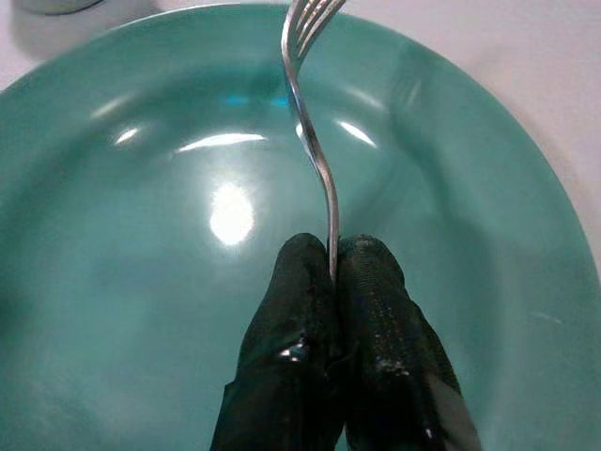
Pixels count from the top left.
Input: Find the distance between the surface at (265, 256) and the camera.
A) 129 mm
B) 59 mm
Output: A) 129 mm
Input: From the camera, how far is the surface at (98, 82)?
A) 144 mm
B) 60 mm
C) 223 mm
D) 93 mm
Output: A) 144 mm
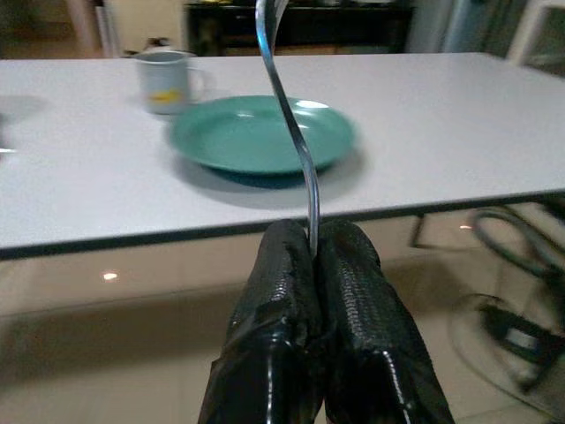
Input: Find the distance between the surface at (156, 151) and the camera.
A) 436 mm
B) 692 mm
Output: A) 436 mm
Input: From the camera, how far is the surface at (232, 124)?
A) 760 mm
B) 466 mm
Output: B) 466 mm
